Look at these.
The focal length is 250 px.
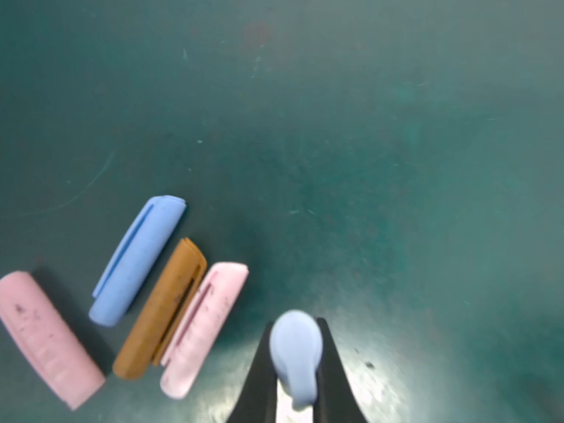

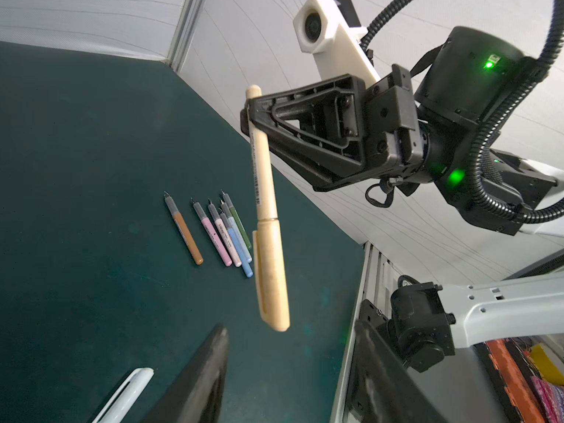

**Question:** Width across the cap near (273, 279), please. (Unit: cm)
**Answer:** 1.7

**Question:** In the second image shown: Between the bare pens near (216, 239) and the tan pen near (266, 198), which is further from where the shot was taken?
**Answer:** bare pens

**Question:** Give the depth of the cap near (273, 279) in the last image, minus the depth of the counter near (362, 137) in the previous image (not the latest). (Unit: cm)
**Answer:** -2.2

